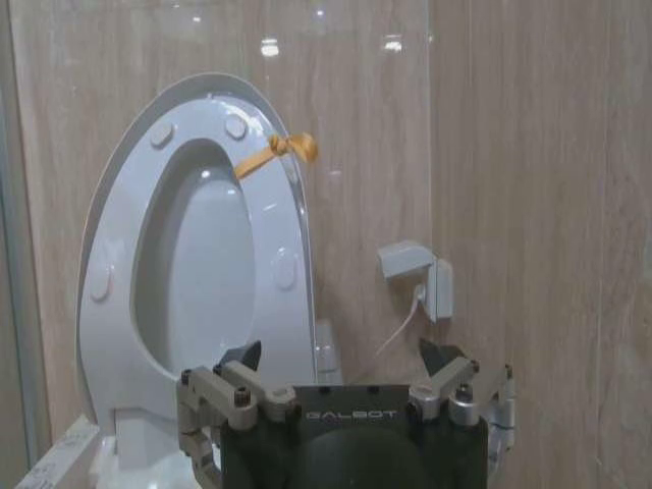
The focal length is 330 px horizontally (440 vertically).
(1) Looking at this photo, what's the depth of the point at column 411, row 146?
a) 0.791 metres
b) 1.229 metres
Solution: a
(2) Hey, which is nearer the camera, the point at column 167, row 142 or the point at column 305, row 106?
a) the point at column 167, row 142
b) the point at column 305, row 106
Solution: a
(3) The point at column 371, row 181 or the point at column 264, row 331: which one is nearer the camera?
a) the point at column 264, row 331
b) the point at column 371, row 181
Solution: a
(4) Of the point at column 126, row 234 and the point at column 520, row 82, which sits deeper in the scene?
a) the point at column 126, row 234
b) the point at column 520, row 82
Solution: a
